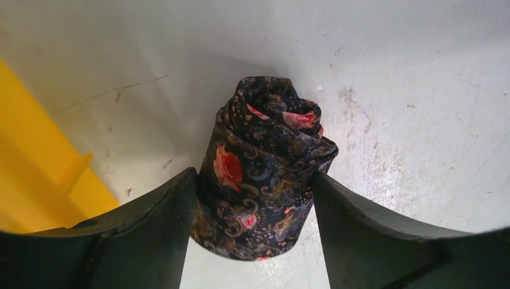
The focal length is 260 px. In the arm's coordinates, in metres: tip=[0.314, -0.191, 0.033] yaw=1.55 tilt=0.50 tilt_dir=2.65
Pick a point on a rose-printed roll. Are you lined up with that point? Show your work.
Rose-printed roll: at (270, 149)
Where the gripper would land: (252, 175)
Gap right in the picture ~ 0.003 m
Gap up in the picture ~ 0.026 m
Picture right, in the arm's axes = (cos(yaw), sin(yaw)) = (cos(1.55), sin(1.55)) = (0.021, 1.000)
Picture up, in the arm's axes = (-sin(yaw), cos(yaw)) = (-1.000, 0.021)
Move = gap right * picture right + gap up * picture up = 0.003 * (0.021, 1.000) + 0.026 * (-1.000, 0.021) = (-0.026, 0.004) m
Target = tip + move = (0.314, -0.191) + (-0.026, 0.004) = (0.288, -0.187) m
Distance to move = sqrt((-0.026)**2 + 0.004**2) = 0.026 m
Lined up (within 0.02 m)? 0.026 >= 0.02, so no
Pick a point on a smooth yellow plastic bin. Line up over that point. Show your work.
Smooth yellow plastic bin: at (55, 195)
Where the gripper would land: (252, 175)
Gap right in the picture ~ -0.083 m
Gap up in the picture ~ 0.020 m, after correcting for the viewing angle (in raw pixels, the point is below the landing spot)
Picture right, in the arm's axes = (cos(yaw), sin(yaw)) = (cos(1.55), sin(1.55)) = (0.021, 1.000)
Picture up, in the arm's axes = (-sin(yaw), cos(yaw)) = (-1.000, 0.021)
Move = gap right * picture right + gap up * picture up = -0.083 * (0.021, 1.000) + 0.020 * (-1.000, 0.021) = (-0.022, -0.083) m
Target = tip + move = (0.314, -0.191) + (-0.022, -0.083) = (0.292, -0.274) m
Distance to move = sqrt((-0.022)**2 + (-0.083)**2) = 0.086 m
Lined up before moving (within 0.02 m)? 0.086 >= 0.02, so no
